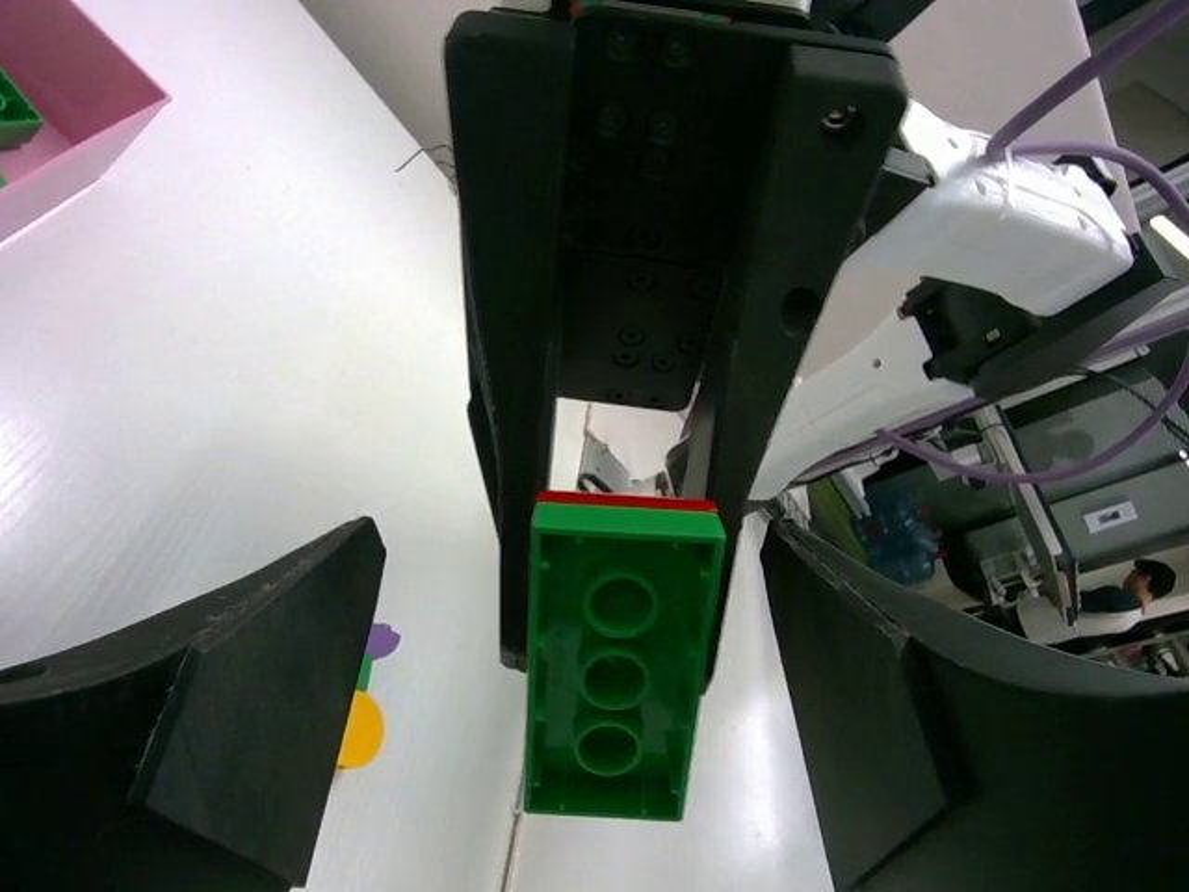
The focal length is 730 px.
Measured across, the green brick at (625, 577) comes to 3 cm.
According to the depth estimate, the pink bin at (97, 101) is 38 cm from the camera.
